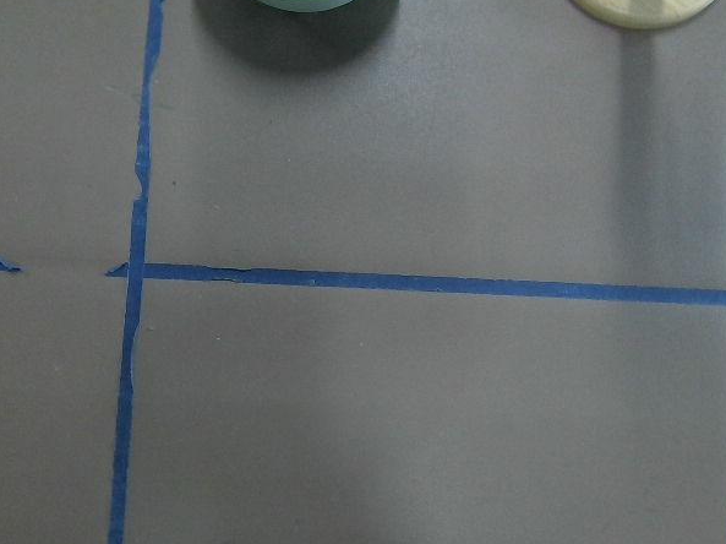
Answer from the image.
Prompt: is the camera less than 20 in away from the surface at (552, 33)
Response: Yep.

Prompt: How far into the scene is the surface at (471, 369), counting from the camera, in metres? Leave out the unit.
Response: 0.365

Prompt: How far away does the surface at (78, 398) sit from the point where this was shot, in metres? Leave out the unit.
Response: 0.362

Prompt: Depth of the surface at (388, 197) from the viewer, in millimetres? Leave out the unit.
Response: 370

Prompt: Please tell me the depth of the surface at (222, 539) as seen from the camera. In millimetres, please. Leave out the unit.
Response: 359

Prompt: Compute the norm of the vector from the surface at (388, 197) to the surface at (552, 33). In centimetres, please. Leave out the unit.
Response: 15.5

